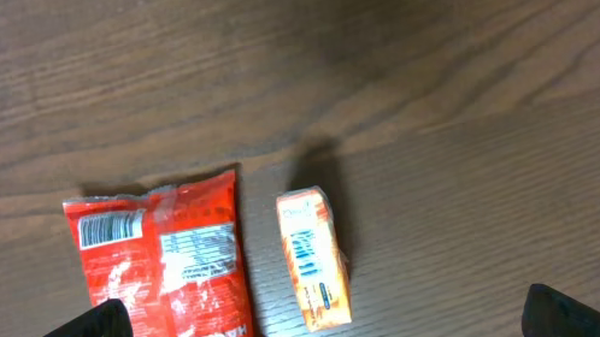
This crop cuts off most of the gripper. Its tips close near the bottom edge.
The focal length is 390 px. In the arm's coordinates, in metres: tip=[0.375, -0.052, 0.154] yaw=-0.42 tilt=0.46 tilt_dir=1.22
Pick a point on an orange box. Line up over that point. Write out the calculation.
Orange box: at (305, 219)
Going straight down, the gripper lands at: (325, 256)
Error right in the picture: about -0.009 m
Error up in the picture: about 0.019 m
Picture right, in the arm's axes = (cos(yaw), sin(yaw)) = (cos(-0.42), sin(-0.42)) = (0.913, -0.408)
Picture up, in the arm's axes = (-sin(yaw), cos(yaw)) = (0.408, 0.913)
Move = error right * picture right + error up * picture up = -0.009 * (0.913, -0.408) + 0.019 * (0.408, 0.913) = (0.000, 0.021) m
New position = tip + move = (0.375, -0.052) + (0.000, 0.021) = (0.375, -0.031) m
Distance to move = sqrt(0.000^2 + 0.021^2) = 0.021 m
Lined up before moving (within 0.02 m)? 0.021 >= 0.02, so no
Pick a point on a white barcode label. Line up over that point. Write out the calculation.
White barcode label: at (107, 228)
Going straight down, the gripper lands at: (325, 256)
Error right in the picture: about -0.132 m
Error up in the picture: about 0.011 m
Picture right, in the arm's axes = (cos(yaw), sin(yaw)) = (cos(-0.42), sin(-0.42)) = (0.913, -0.408)
Picture up, in the arm's axes = (-sin(yaw), cos(yaw)) = (0.408, 0.913)
Move = error right * picture right + error up * picture up = -0.132 * (0.913, -0.408) + 0.011 * (0.408, 0.913) = (-0.116, 0.064) m
New position = tip + move = (0.375, -0.052) + (-0.116, 0.064) = (0.259, 0.012) m
Distance to move = sqrt((-0.116)^2 + 0.064^2) = 0.132 m
Lined up before moving (within 0.02 m)? 0.132 >= 0.02, so no
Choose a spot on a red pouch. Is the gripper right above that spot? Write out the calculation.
Red pouch: at (156, 240)
Going straight down, the gripper lands at: (325, 256)
Error right in the picture: about -0.101 m
Error up in the picture: about 0.004 m
Picture right, in the arm's axes = (cos(yaw), sin(yaw)) = (cos(-0.42), sin(-0.42)) = (0.913, -0.408)
Picture up, in the arm's axes = (-sin(yaw), cos(yaw)) = (0.408, 0.913)
Move = error right * picture right + error up * picture up = -0.101 * (0.913, -0.408) + 0.004 * (0.408, 0.913) = (-0.091, 0.045) m
New position = tip + move = (0.375, -0.052) + (-0.091, 0.045) = (0.284, -0.007) m
Distance to move = sqrt((-0.091)^2 + 0.045^2) = 0.102 m
Lined up (within 0.02 m)? 0.102 >= 0.02, so no
